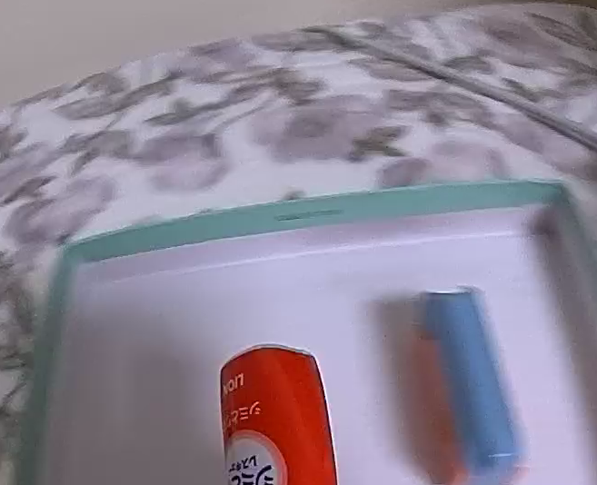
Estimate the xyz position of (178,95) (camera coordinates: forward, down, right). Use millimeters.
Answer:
(360, -100, -77)

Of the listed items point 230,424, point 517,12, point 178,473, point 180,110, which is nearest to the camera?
point 230,424

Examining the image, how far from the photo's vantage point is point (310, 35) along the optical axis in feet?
1.260

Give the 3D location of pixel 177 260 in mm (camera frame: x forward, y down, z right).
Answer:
(254, 7, -55)

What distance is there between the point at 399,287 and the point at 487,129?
0.121m

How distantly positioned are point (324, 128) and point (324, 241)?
0.089m

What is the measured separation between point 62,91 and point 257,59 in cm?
15.5

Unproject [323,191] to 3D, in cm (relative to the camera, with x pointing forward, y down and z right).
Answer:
(28.1, -2.6, 1.2)

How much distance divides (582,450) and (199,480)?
14.5 cm

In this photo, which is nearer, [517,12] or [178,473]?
[178,473]

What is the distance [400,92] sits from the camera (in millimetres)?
326

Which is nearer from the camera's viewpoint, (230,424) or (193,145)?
(230,424)

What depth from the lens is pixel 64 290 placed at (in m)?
0.236

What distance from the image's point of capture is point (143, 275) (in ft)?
0.847

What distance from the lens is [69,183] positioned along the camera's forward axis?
1.057 ft

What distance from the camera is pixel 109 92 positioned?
1.252ft

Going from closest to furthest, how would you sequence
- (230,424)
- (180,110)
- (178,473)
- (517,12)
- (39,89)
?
(230,424) < (178,473) < (180,110) < (517,12) < (39,89)

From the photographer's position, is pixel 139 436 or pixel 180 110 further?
pixel 180 110

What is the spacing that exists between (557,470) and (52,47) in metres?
0.437

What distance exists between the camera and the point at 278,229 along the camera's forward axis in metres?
0.246

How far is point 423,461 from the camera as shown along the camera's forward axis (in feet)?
0.606

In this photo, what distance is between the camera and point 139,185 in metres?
0.307

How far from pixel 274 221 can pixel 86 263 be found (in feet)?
0.298
